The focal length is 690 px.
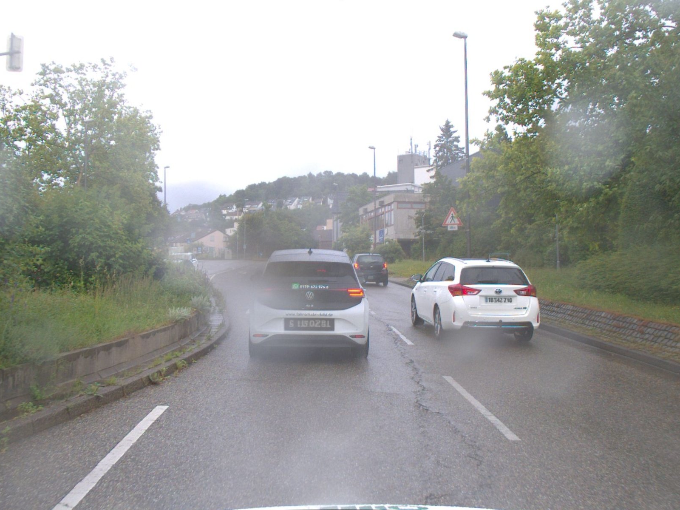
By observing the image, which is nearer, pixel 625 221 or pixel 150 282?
pixel 150 282

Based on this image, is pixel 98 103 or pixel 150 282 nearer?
pixel 150 282

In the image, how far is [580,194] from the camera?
67.0 feet

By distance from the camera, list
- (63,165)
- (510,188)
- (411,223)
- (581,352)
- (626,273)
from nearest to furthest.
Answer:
(581,352) → (626,273) → (510,188) → (63,165) → (411,223)

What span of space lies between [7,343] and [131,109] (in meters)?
58.1

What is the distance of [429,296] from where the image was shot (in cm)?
1364

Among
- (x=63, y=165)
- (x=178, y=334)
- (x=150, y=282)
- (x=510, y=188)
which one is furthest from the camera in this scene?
(x=63, y=165)

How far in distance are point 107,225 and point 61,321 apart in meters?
4.70

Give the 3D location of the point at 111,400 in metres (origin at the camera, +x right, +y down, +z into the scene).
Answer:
(-2.29, 1.38, 6.86)

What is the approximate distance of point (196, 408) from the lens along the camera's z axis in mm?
6822

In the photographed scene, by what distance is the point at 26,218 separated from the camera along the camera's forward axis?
718cm

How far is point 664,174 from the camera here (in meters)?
13.8

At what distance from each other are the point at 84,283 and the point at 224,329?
2.60 metres

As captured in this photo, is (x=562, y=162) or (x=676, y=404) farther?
(x=562, y=162)

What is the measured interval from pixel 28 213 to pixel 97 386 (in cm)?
191

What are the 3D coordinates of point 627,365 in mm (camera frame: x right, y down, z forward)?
(4141, 1514, 9900)

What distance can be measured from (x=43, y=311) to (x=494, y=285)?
687 cm

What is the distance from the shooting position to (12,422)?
6.02m

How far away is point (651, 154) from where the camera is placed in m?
14.4

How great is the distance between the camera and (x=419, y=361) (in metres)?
9.81

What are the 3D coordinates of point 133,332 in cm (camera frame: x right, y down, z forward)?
(-260, 93, 865)

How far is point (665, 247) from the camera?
48.7 ft

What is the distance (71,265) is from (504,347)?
7729mm
